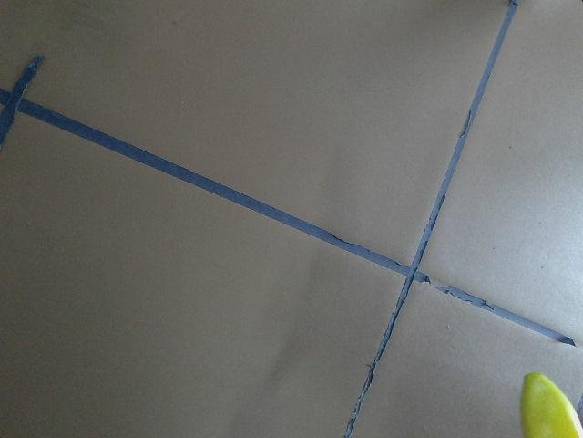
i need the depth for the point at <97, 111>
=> 32.8 cm
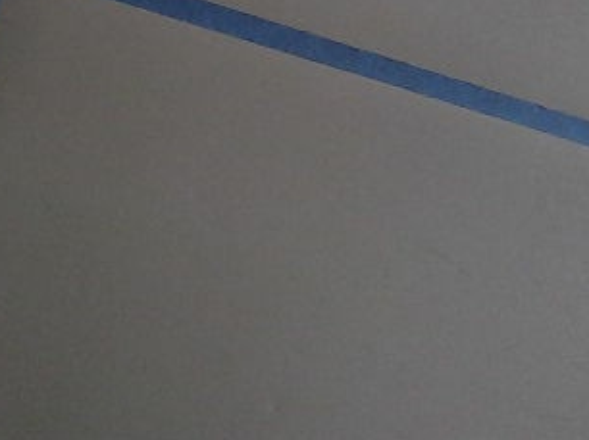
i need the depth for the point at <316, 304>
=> 34.5 cm
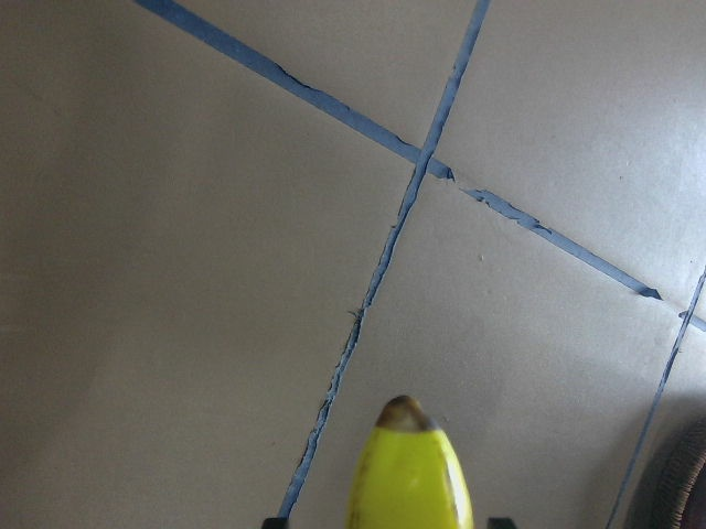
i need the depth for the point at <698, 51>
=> 46.9 cm
